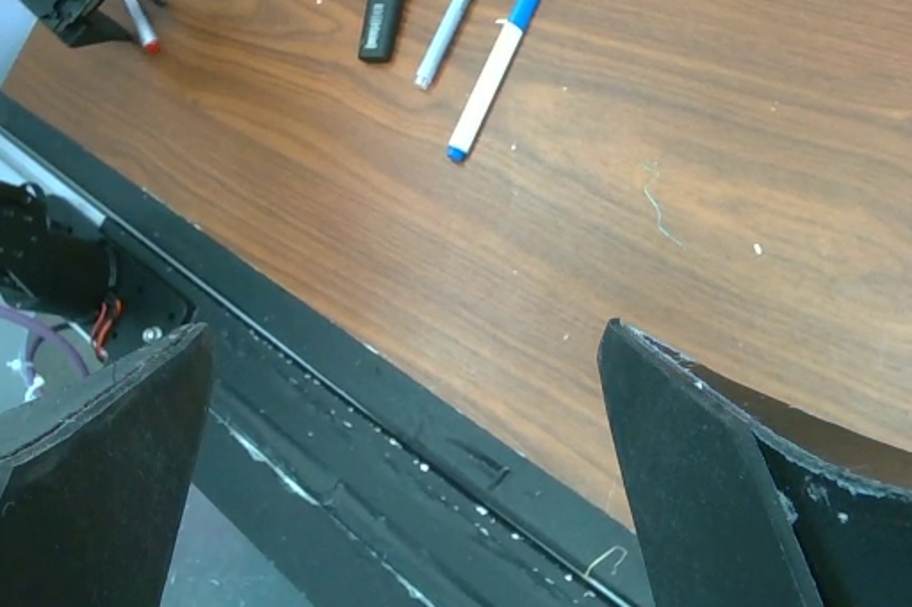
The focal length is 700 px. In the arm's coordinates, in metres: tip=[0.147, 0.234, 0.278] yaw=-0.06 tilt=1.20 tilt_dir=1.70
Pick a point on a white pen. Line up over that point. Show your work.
White pen: at (528, 2)
Where the gripper would land: (618, 410)
Error right in the picture ~ -0.032 m
Error up in the picture ~ 0.253 m
Picture right, in the arm's axes = (cos(yaw), sin(yaw)) = (cos(-0.06), sin(-0.06)) = (0.998, -0.060)
Picture up, in the arm's axes = (-sin(yaw), cos(yaw)) = (0.060, 0.998)
Move = error right * picture right + error up * picture up = -0.032 * (0.998, -0.060) + 0.253 * (0.060, 0.998) = (-0.017, 0.254) m
Goal = tip + move = (0.147, 0.234) + (-0.017, 0.254) = (0.130, 0.488) m
Distance to move = sqrt((-0.017)**2 + 0.254**2) = 0.255 m
Already lined up (within 0.02 m)? 0.255 >= 0.02, so no
